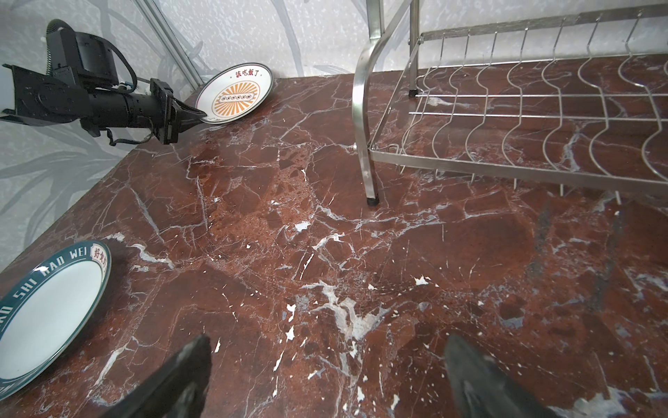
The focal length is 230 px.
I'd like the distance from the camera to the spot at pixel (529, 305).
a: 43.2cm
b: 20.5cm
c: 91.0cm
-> b
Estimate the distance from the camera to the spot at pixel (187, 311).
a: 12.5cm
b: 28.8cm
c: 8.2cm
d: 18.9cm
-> b
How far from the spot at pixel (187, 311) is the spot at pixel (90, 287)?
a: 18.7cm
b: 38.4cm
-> a
